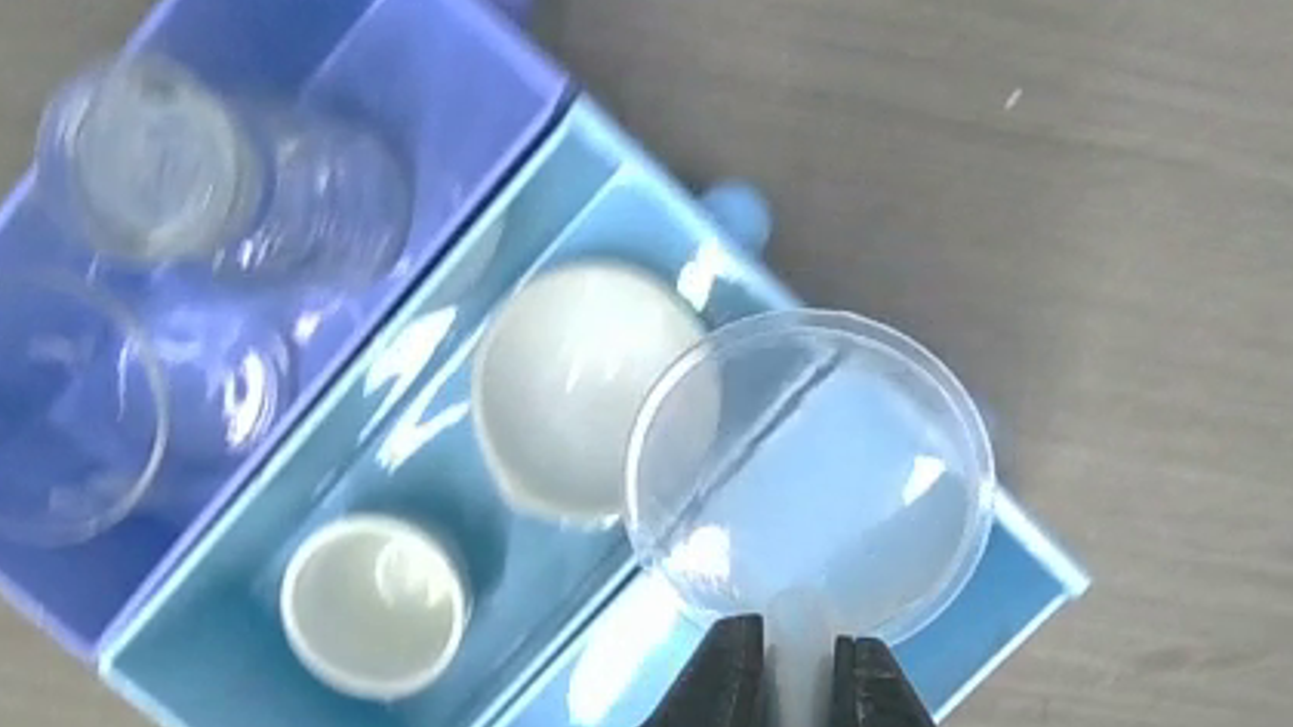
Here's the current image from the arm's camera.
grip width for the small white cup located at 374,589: 4.5 centimeters
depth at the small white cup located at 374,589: 30.6 centimeters
